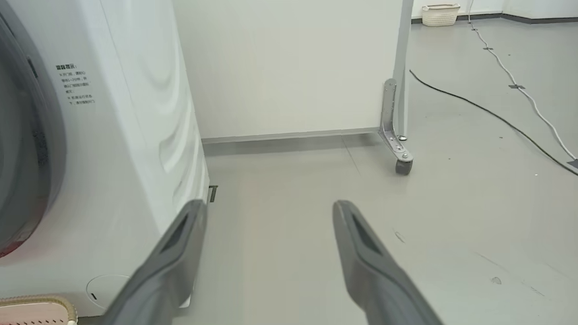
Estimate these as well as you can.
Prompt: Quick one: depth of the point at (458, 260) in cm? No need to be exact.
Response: 64 centimeters

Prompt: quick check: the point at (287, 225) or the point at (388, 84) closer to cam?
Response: the point at (287, 225)

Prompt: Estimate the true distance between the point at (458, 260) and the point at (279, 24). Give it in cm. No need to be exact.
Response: 65 centimeters

